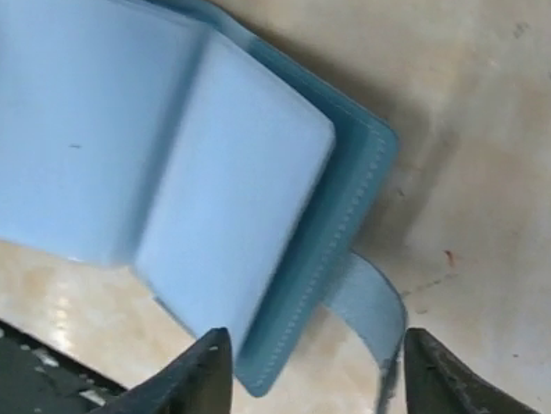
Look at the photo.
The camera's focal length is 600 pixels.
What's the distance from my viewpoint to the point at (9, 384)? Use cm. 30.0 cm.
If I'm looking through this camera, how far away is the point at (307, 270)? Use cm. 17.5 cm.
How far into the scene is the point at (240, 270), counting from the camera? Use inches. 7.4 in.
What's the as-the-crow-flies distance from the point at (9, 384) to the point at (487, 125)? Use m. 0.256 m.
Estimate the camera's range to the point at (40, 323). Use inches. 11.0 in.
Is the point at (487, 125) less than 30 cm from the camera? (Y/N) Y.
